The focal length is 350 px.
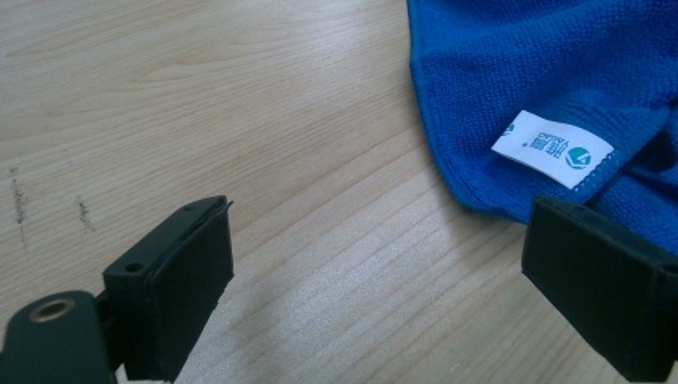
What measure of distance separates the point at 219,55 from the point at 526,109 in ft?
0.502

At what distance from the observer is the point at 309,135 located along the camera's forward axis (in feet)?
0.516

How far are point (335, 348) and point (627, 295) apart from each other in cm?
7.9

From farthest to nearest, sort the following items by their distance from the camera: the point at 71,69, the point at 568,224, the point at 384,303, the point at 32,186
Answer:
the point at 71,69
the point at 32,186
the point at 384,303
the point at 568,224

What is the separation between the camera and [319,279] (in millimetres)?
124

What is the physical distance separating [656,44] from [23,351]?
21.8 centimetres

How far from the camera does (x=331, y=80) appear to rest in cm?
17.5

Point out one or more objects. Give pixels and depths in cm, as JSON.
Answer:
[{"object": "small white label", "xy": [550, 148], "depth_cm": 13.0}, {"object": "table", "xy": [242, 104], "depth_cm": 16.6}]

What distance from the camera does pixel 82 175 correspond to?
0.474 feet

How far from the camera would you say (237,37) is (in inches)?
7.56

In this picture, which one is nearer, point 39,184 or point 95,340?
point 95,340

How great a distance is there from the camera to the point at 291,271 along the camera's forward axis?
4.93 inches

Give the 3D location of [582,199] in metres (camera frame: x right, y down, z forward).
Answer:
(0.088, 0.003, 0.124)

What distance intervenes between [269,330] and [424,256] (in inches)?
2.38

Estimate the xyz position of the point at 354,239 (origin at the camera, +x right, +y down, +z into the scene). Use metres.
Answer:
(0.006, 0.018, 0.132)

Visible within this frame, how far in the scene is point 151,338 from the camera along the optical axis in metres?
0.062

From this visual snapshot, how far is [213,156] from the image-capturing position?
15.1 cm

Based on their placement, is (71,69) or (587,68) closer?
(587,68)
